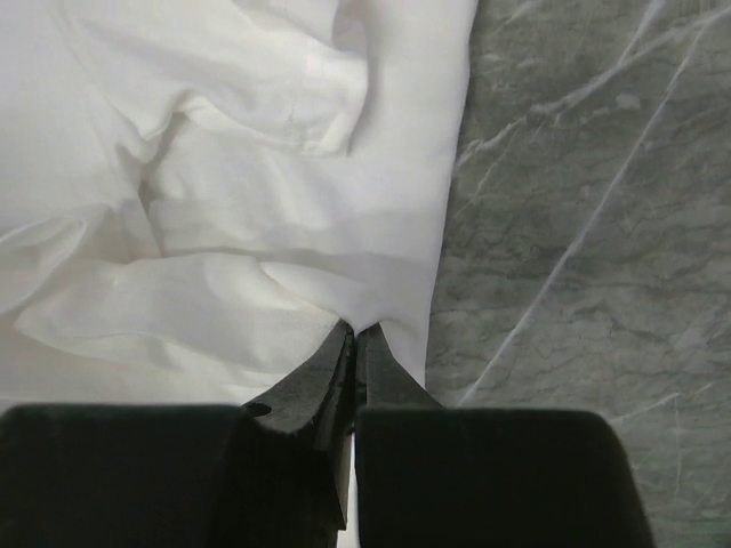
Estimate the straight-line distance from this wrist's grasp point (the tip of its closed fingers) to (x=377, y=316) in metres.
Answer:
0.015

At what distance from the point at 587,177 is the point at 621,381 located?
0.319ft

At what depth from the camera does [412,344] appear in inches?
7.39

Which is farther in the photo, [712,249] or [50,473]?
[712,249]

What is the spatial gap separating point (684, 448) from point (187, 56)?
0.273m

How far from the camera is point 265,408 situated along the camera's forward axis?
74mm

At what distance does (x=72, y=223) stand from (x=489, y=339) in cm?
17.4

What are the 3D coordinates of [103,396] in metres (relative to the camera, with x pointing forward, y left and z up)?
(0.202, 0.123, -0.057)

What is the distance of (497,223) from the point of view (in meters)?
0.177

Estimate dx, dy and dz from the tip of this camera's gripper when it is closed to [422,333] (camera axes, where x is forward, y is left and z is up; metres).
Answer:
(0.040, -0.025, -0.008)

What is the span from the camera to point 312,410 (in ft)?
0.241

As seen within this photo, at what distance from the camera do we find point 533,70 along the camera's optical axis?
0.157 metres

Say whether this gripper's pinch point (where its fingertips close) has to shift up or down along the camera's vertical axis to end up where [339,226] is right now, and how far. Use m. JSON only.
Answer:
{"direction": "up", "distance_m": 0.036}

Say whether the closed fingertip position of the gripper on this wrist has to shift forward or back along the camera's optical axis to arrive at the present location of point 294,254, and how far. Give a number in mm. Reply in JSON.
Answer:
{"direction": "forward", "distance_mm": 26}

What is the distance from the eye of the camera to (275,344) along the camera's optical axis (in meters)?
0.172

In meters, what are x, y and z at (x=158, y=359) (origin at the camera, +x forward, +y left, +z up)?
(0.195, 0.094, -0.038)

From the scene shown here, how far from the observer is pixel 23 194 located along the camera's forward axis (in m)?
0.175

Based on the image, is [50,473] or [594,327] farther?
[594,327]

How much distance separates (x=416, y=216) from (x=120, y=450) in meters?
0.149

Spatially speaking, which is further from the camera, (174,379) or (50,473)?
(174,379)

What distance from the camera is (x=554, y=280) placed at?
185 mm

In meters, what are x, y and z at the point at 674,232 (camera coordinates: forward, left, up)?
(0.176, -0.119, 0.016)

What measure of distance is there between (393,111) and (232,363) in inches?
4.57

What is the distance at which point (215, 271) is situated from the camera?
0.172 m

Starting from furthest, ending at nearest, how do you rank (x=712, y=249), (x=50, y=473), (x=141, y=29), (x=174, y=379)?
(x=174, y=379)
(x=712, y=249)
(x=141, y=29)
(x=50, y=473)

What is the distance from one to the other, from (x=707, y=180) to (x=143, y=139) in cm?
20.9

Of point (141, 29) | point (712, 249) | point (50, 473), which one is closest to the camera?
point (50, 473)
